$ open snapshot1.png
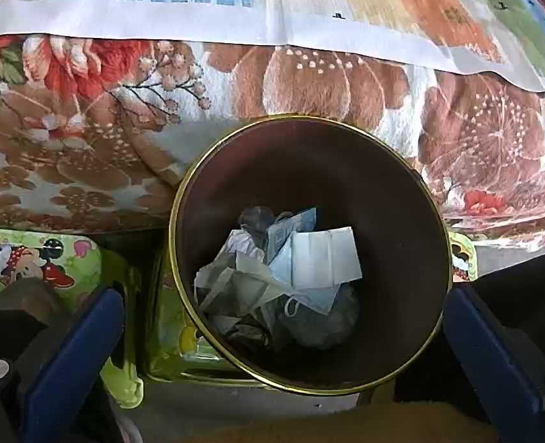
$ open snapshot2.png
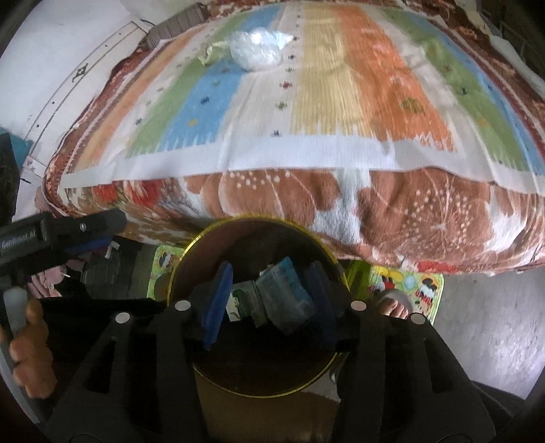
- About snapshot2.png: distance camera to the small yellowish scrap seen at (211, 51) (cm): 36.3
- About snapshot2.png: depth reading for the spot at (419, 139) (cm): 19.3
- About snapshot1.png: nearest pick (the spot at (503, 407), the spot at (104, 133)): spot at (503, 407)
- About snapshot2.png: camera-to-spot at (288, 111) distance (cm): 24.8
